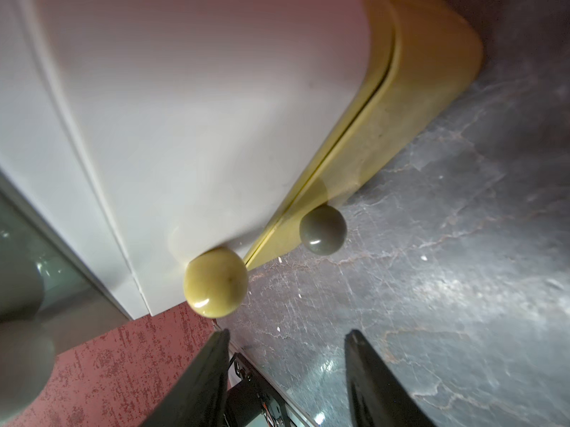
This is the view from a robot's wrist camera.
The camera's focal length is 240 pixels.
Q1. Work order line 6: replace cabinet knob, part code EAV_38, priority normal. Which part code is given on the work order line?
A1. EAV_38

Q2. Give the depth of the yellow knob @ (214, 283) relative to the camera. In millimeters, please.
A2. 100mm.

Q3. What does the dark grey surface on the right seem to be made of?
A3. It seems to be made of stone, or something patterned to look like marble.

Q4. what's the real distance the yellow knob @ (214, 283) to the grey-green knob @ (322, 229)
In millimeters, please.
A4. 65mm.

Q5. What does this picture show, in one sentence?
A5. A close view of a white and yellow object with rounded knobs near a grey marbled surface, with two dark gripper fingers at the bottom edge.

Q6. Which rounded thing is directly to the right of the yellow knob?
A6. A smaller grey-green knob

